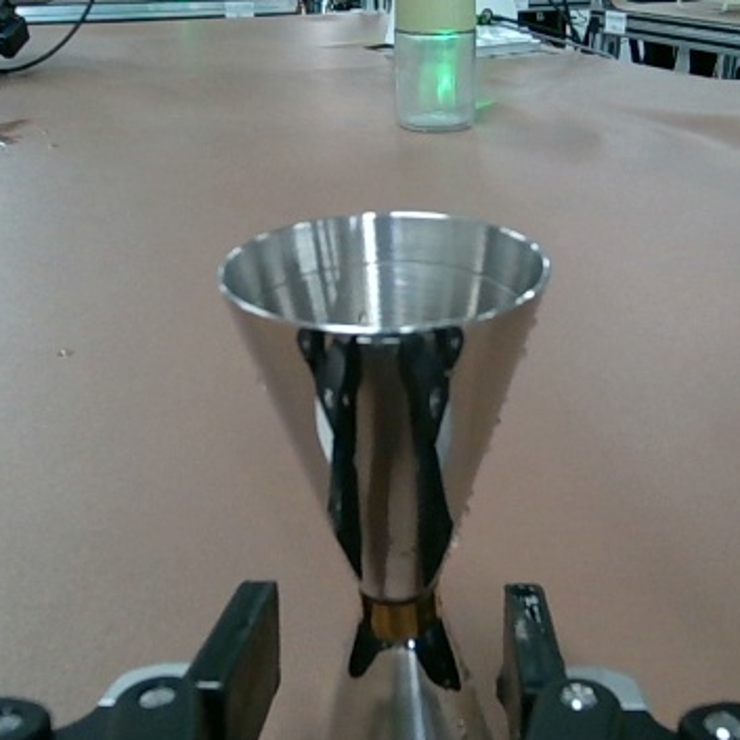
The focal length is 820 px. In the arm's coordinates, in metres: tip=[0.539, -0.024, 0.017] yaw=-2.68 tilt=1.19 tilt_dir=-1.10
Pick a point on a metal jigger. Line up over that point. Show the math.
Metal jigger: pixel (382, 418)
Going straight down, the gripper lands at: (397, 721)
Gap right in the image ≈ 0.004 m
Gap up in the image ≈ -0.022 m (measured parallel to the ground, though from here the point appears above the landing spot)
Image right, in the arm's axes = (cos(yaw), sin(yaw)) = (cos(-2.68), sin(-2.68)) = (-0.895, -0.445)
Image up, in the arm's axes = (-sin(yaw), cos(yaw)) = (0.445, -0.895)
Move = gap right × image right + gap up × image up = 0.004 × (-0.895, -0.445) + (-0.022) × (0.445, -0.895) = (-0.013, 0.018) m
Target = tip + move = (0.539, -0.024) + (-0.013, 0.018) = (0.526, -0.006) m
Length of the move = √((-0.013)² + 0.018²) = 0.022 m
Lined up before the move (within 0.02 m)? 0.022 ≥ 0.02, so no
